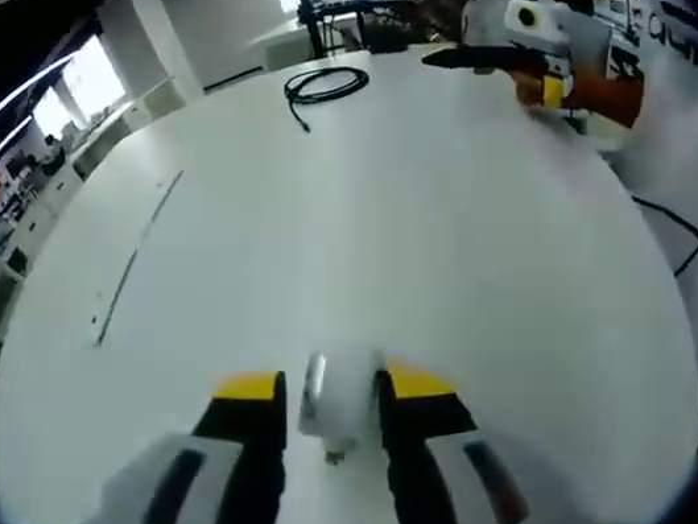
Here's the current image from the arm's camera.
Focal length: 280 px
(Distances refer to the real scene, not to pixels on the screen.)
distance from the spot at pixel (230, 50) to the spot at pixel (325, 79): 463.2cm
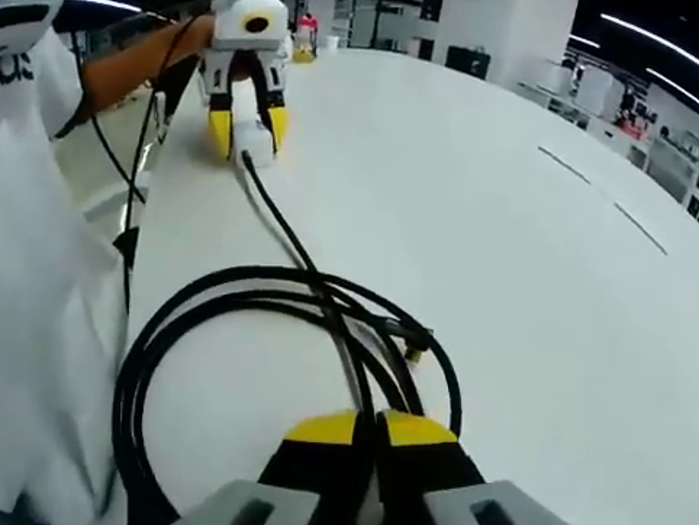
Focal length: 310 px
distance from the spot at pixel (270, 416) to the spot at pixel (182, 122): 46.3cm
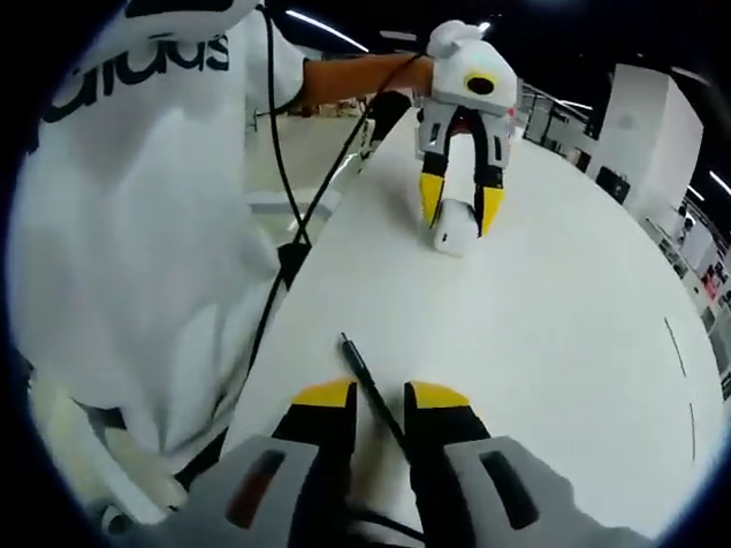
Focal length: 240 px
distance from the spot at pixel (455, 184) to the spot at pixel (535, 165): 57.0cm
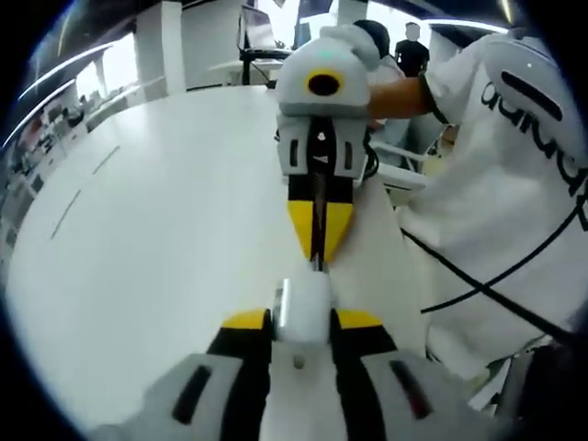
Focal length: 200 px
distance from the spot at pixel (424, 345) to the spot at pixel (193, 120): 55.2cm
